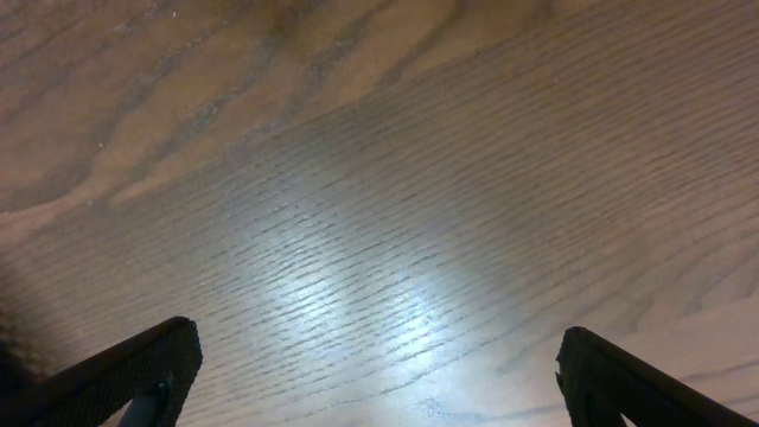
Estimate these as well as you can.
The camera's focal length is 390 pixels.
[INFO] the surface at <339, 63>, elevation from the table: 0.00 m
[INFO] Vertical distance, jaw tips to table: 0.10 m
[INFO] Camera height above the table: 0.18 m
